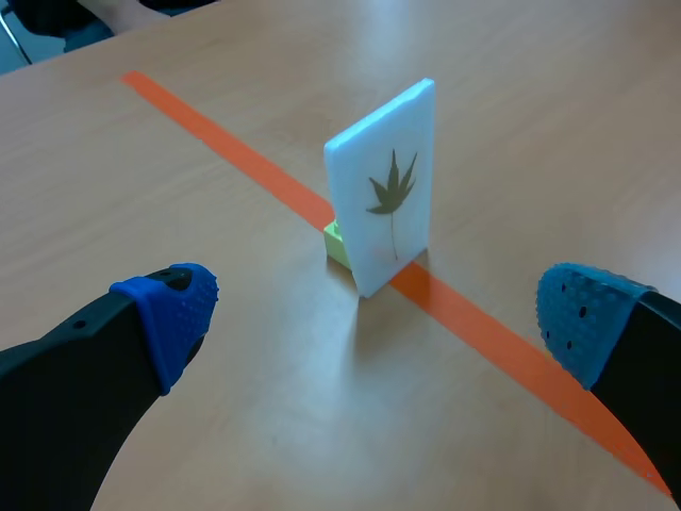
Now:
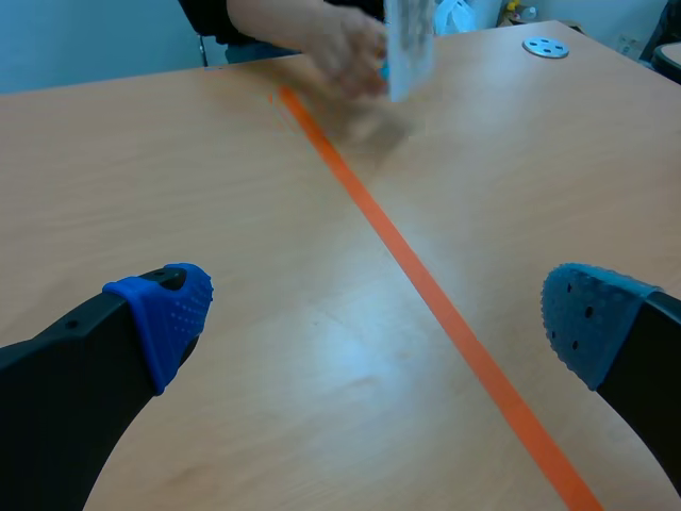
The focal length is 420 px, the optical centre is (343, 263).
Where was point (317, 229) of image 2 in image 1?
[236, 270]
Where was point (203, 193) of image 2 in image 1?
[27, 271]
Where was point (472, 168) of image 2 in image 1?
[437, 106]
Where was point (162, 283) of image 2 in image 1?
on the gripper
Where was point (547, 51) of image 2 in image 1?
out of view
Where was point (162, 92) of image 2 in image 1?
out of view
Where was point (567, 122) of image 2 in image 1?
[527, 17]
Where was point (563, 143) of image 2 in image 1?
[535, 42]
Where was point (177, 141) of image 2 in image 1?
out of view
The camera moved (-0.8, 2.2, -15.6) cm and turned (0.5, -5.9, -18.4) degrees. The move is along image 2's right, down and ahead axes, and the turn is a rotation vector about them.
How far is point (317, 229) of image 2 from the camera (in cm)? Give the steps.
Same point in image 1: (236, 270)
Lens distortion: small
With the camera's turn undone = (236, 270) rotated by (-0.5, 5.9, 18.4) degrees = (283, 247)
Shift in x = 283 - 317 = -34 px
Pixels from centre = 283 - 343 = -60 px
Depth = (focal length * move right - pixels from centre * move ahead) / shift = (420 * (-0.8) - (-60) * (-15.6)) / (-34) = (-336 - 936) / (-34) = -1272 / (-34) = 37.4 cm
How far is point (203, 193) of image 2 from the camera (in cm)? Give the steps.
Same point in image 1: (27, 271)
Lens distortion: small
With the camera's turn undone = (27, 271) rotated by (-0.5, 5.9, 18.4) degrees = (101, 187)
Shift in x = 101 - 203 = -102 px
Pixels from centre = 101 - 343 = -242 px
Depth = (focal length * move right - pixels from centre * move ahead) / shift = (420 * (-0.8) - (-242) * (-15.6)) / (-102) = (-336 - 3775.2) / (-102) = -4111.2 / (-102) = 40.3 cm
